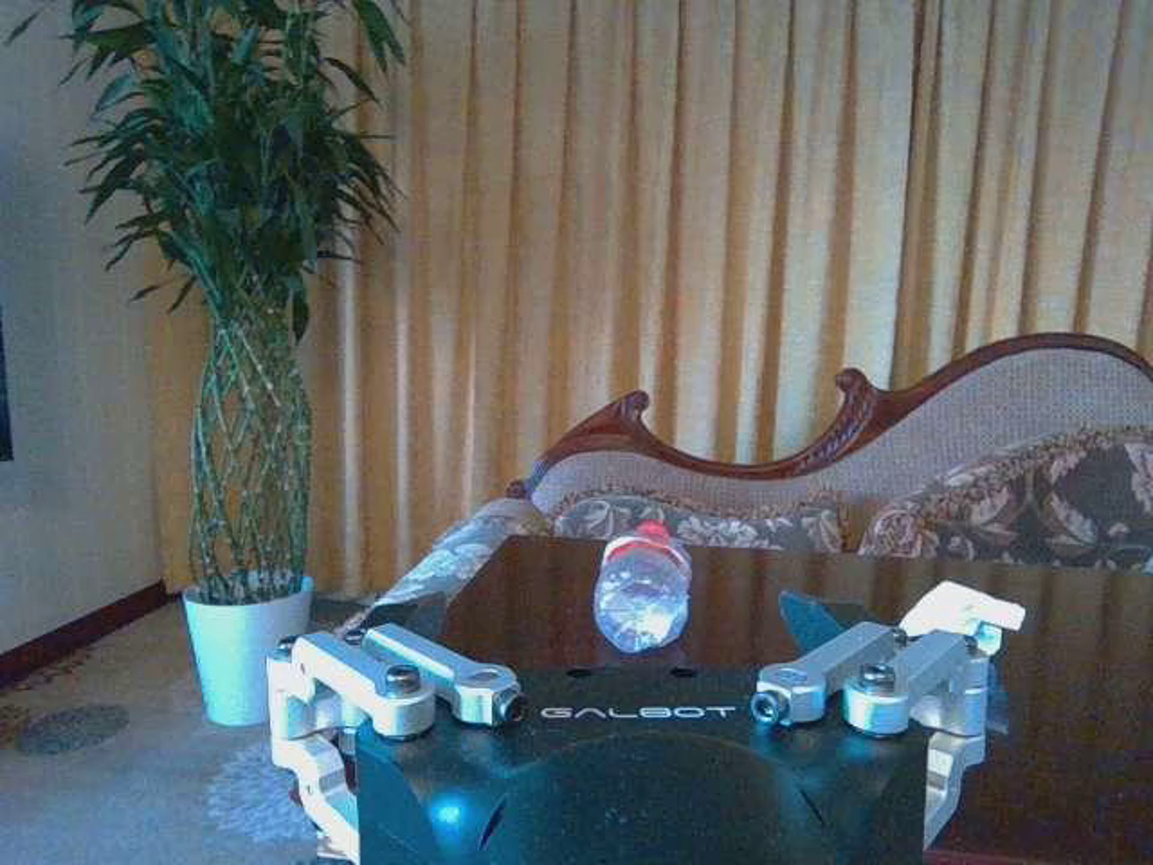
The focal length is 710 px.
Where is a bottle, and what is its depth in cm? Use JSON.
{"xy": [645, 568], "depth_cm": 48.7}
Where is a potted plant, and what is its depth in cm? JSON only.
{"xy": [218, 118], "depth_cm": 166.2}
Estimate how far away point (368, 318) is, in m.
2.517
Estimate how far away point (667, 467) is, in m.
1.895
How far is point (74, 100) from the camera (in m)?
2.240
